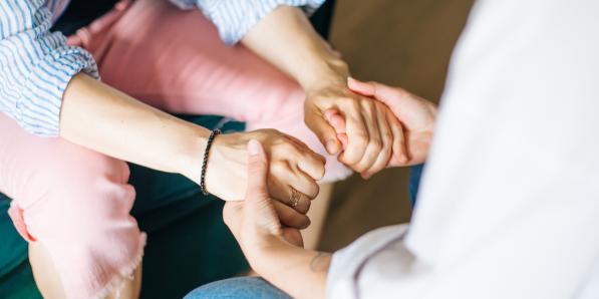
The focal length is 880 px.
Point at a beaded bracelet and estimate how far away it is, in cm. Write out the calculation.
Position in the image: (206, 161)
Endpoints: (202, 192), (213, 129)
Span in the image = √((213 - 202)² + (192 - 129)²) = 64 px
Physical span ≈ 6.0 cm
Depth = focal length × physical span / span in the image = 880 × 6.0 / 64 = 82.5 cm
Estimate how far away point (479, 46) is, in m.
0.555
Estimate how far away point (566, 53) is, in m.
0.535
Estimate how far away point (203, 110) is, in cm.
96.2
